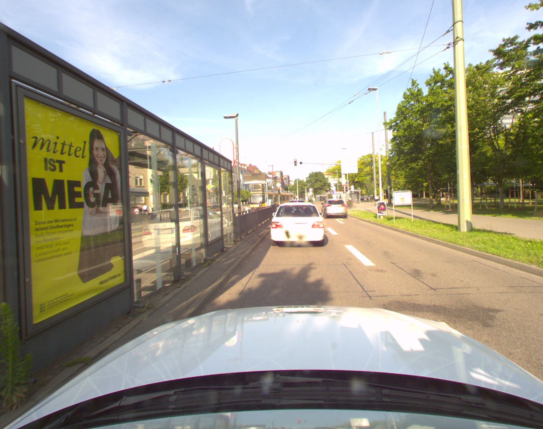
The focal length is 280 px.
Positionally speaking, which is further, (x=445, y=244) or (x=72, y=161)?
(x=445, y=244)

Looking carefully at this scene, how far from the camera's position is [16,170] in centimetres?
220

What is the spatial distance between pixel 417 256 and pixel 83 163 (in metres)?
7.25

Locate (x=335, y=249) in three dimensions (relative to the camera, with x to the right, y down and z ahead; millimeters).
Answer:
(2002, 1049, 8469)

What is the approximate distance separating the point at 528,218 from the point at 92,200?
54.1 feet

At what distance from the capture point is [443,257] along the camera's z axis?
6.80 meters

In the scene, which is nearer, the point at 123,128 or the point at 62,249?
the point at 62,249

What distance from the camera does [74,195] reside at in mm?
2740

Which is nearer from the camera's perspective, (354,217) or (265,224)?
(265,224)

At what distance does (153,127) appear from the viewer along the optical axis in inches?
166

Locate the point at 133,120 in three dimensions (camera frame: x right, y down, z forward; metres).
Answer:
(-1.73, -1.18, 3.67)

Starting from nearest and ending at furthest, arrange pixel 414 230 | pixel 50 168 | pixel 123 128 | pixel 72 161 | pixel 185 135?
pixel 50 168
pixel 72 161
pixel 123 128
pixel 185 135
pixel 414 230

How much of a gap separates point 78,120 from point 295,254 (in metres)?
6.17

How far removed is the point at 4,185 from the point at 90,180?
0.77m

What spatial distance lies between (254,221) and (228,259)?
6.47m

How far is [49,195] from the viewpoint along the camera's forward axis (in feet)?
8.19

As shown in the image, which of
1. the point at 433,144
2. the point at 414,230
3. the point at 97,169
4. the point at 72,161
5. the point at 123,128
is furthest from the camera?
the point at 433,144

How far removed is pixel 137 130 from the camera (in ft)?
12.4

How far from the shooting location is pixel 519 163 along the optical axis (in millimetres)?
15237

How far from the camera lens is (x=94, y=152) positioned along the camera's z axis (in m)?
3.03

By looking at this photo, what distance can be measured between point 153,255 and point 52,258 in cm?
264

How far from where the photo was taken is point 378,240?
10.1 metres

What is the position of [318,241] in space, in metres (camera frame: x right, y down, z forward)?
(1.48, 0.78, 8.46)
